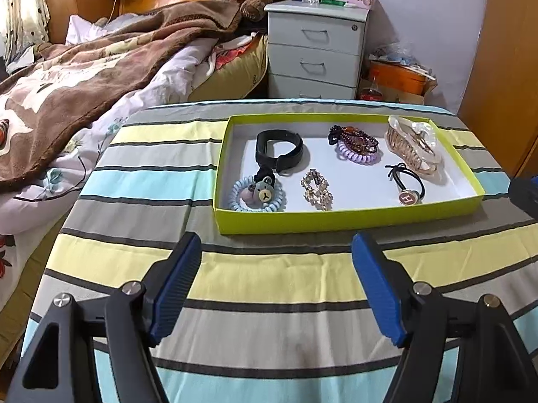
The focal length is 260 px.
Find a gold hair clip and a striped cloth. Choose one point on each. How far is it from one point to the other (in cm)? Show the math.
Gold hair clip: pixel (316, 190), depth ≈ 26.1 cm
Striped cloth: pixel (279, 320), depth ≈ 16.7 cm
Difference across the image ≈ 9.6 cm
Depth difference = 26.1 - 16.7 = 9.4 cm
Distance = √(difference across the image² + depth difference²) = √(9.6² + 9.4²) = 13.4 cm
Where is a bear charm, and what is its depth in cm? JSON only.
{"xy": [256, 193], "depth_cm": 23.6}
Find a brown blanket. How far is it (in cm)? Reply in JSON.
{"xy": [66, 95], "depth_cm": 53.5}
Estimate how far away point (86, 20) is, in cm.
135.6
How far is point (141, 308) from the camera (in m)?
0.065
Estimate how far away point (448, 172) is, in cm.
28.3
